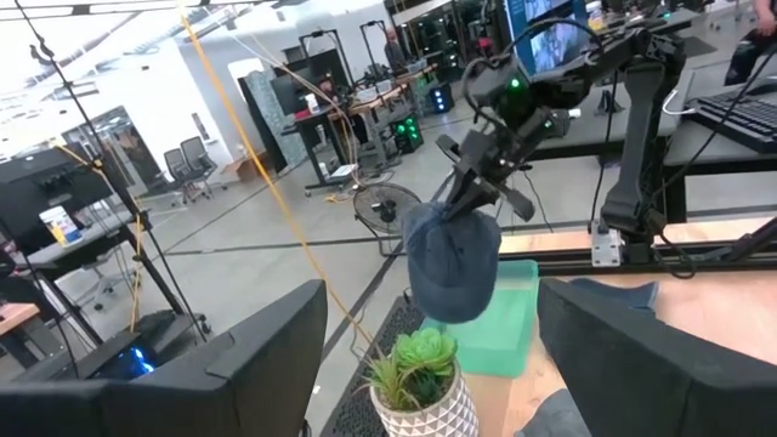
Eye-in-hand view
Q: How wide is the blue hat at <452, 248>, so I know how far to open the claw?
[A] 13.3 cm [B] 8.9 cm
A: A
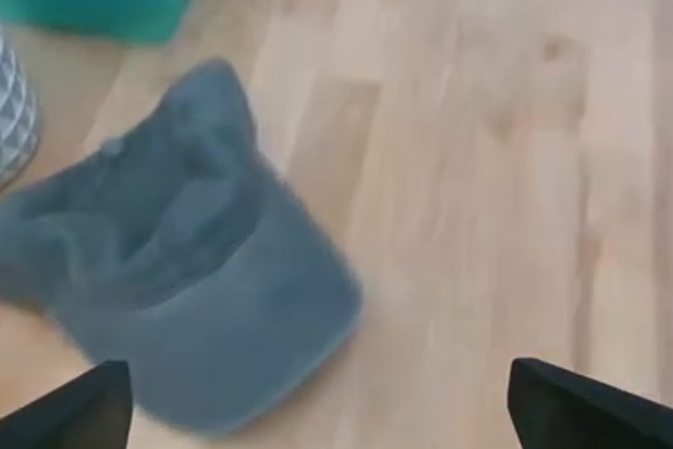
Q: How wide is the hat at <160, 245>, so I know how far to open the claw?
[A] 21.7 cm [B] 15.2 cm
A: B
